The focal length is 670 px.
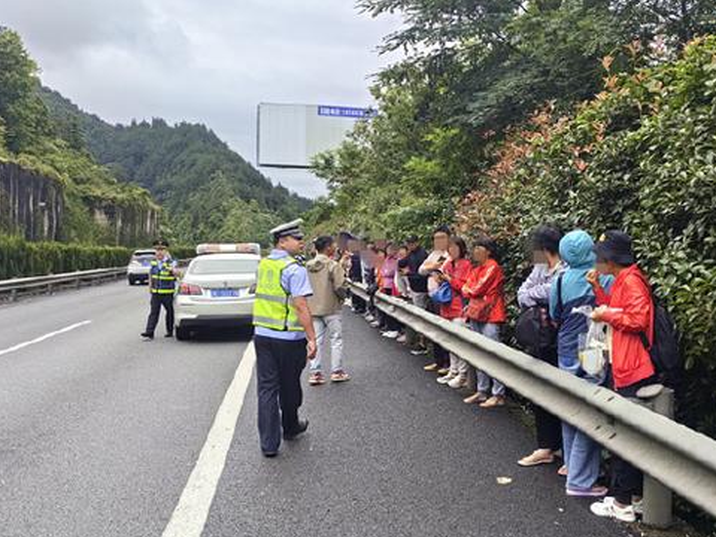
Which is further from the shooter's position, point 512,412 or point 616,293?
point 512,412

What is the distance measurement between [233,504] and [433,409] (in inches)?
105

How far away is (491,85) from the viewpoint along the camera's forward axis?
12.7 m

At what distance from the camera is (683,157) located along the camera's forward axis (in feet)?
15.3

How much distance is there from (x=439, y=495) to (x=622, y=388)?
1.26 metres

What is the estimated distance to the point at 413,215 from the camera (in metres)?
15.2

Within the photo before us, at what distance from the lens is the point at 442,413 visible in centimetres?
607

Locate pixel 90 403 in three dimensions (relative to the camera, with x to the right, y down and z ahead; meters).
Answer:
(-2.61, 1.32, 6.78)

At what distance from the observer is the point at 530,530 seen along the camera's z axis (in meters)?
3.52

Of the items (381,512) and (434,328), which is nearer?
(381,512)

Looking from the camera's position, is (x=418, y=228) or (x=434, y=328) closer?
(x=434, y=328)

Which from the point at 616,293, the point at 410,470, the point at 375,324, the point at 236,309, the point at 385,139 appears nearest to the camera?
the point at 616,293

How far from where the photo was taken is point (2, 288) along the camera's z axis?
64.4 ft

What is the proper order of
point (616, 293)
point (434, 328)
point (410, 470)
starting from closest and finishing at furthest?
point (616, 293)
point (410, 470)
point (434, 328)

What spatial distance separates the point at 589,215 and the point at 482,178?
639cm

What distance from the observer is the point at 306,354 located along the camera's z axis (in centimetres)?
550

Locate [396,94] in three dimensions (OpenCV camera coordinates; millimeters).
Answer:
(1489, -6736, 25785)

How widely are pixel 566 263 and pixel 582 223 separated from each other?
5.74 feet

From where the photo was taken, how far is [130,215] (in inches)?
2257

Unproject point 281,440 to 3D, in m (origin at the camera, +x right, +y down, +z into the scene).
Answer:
(-0.58, 1.31, 5.21)

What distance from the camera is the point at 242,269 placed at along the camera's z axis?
11821 mm

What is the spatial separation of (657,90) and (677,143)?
1606 mm

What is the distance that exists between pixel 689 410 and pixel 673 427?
1.41 metres
